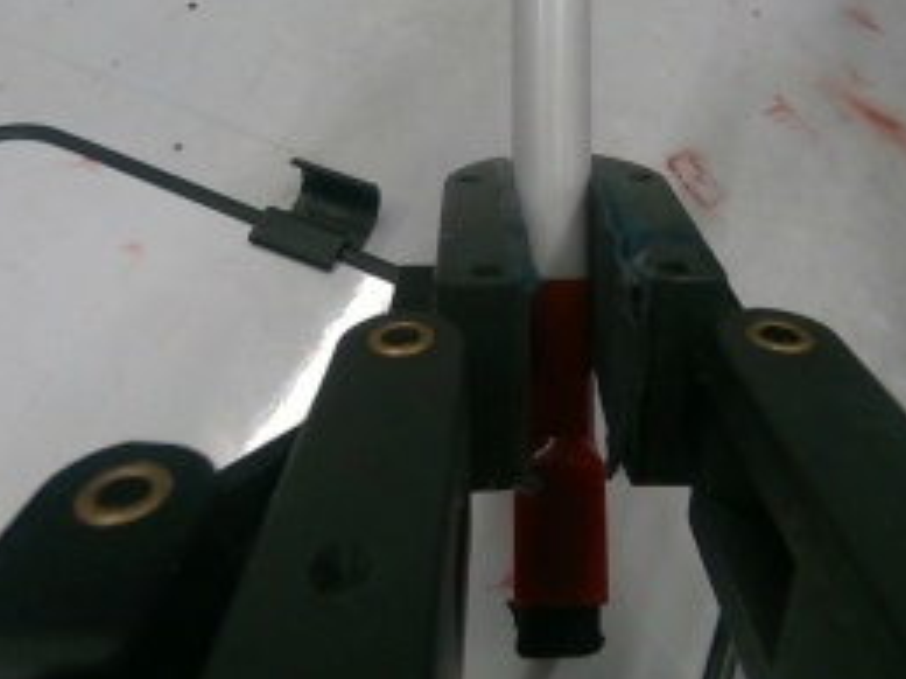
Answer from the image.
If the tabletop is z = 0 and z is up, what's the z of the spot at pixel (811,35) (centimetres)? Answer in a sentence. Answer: Relative to the tabletop, the height of the spot at pixel (811,35) is 0.0 centimeters.
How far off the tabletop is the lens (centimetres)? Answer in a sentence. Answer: The camera is 11.3 centimeters above the tabletop.
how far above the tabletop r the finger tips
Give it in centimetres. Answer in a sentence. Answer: To bring its tips level with the tabletop, the hand must descend 2.6 centimeters.
